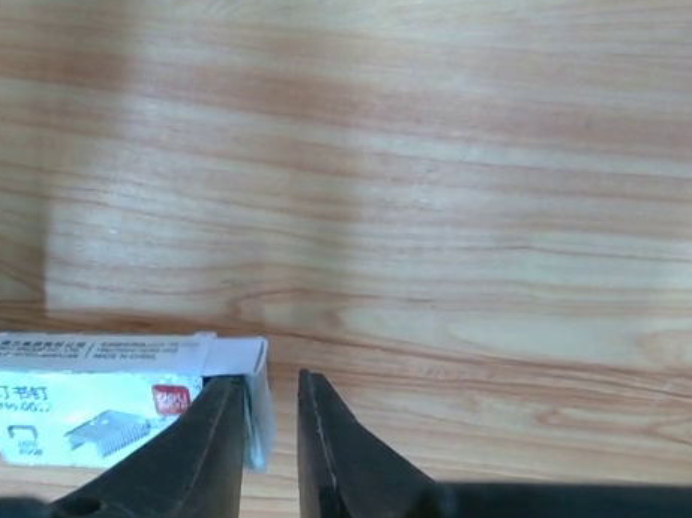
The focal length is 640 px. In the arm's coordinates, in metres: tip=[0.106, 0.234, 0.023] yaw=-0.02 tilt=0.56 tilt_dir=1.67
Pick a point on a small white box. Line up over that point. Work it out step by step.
Small white box: at (80, 392)
Going straight down, the gripper lands at: (245, 390)
Offset right in the picture ≈ -0.036 m
Offset up in the picture ≈ 0.001 m
Picture right, in the arm's axes = (cos(yaw), sin(yaw)) = (cos(-0.02), sin(-0.02)) = (1.000, -0.020)
Picture up, in the arm's axes = (-sin(yaw), cos(yaw)) = (0.020, 1.000)
Move = offset right × picture right + offset up × picture up = -0.036 × (1.000, -0.020) + 0.001 × (0.020, 1.000) = (-0.036, 0.002) m
New position = tip + move = (0.106, 0.234) + (-0.036, 0.002) = (0.070, 0.236) m
Length of the move = √((-0.036)² + 0.002²) = 0.036 m
Lined up to begin with (within 0.02 m)? 0.036 ≥ 0.02, so no
